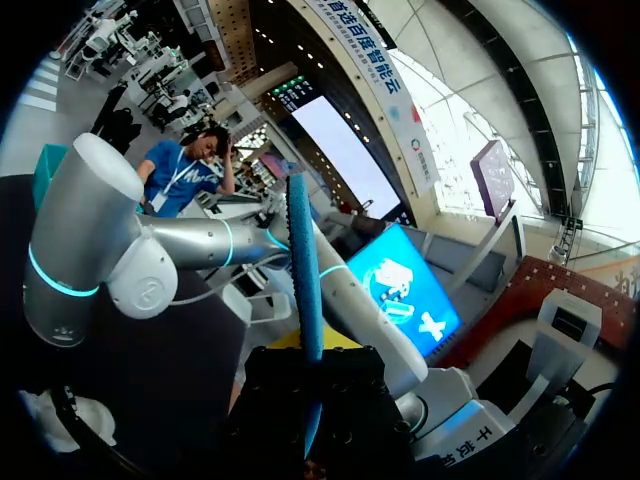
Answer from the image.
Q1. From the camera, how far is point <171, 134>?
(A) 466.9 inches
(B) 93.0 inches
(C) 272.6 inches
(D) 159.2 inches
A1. D

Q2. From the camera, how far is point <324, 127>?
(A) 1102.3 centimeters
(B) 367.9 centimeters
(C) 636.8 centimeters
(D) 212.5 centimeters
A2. C

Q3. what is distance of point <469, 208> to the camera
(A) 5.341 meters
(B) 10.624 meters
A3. A

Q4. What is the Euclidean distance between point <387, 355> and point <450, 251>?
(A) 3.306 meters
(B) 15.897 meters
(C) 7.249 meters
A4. A

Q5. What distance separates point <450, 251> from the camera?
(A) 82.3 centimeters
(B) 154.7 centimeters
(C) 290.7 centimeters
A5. C

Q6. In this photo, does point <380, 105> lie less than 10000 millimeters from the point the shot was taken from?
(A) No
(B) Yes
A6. B

